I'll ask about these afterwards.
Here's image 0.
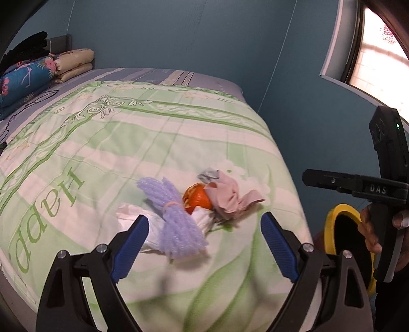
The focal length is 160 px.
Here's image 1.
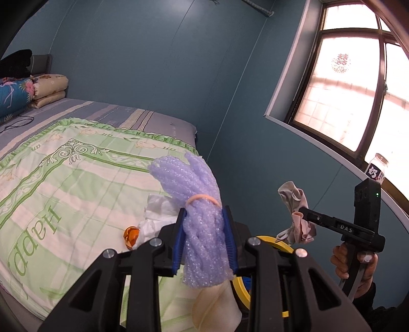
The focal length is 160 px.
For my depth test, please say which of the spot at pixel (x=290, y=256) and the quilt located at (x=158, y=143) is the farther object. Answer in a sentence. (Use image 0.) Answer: Of the spot at pixel (x=290, y=256) and the quilt located at (x=158, y=143), the more distant from the viewpoint is the quilt located at (x=158, y=143).
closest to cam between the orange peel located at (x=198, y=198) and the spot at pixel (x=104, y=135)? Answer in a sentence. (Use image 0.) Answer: Looking at the orange peel located at (x=198, y=198) and the spot at pixel (x=104, y=135), the camera sits closer to the orange peel located at (x=198, y=198).
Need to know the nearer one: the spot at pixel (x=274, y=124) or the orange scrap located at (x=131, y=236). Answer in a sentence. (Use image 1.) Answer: Of the spot at pixel (x=274, y=124) and the orange scrap located at (x=131, y=236), the camera is closer to the orange scrap located at (x=131, y=236).
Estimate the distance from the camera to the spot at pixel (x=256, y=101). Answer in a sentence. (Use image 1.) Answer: In camera coordinates, the spot at pixel (x=256, y=101) has a depth of 112.6 cm.
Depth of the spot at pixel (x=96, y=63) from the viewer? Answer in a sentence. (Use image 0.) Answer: The camera sees the spot at pixel (x=96, y=63) at a depth of 121.8 cm.
